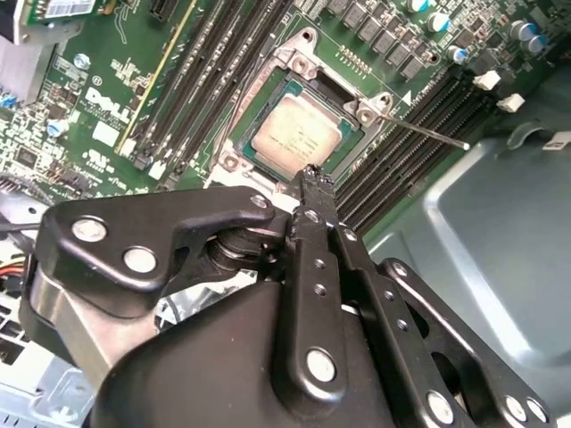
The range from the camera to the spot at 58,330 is 7.0 centimetres.
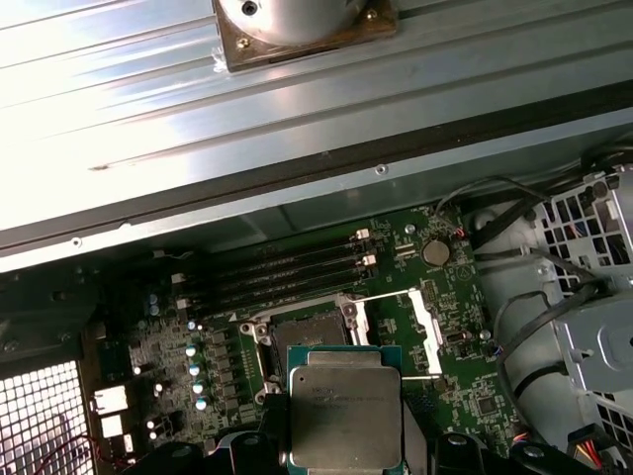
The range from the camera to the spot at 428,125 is 32.9 centimetres.
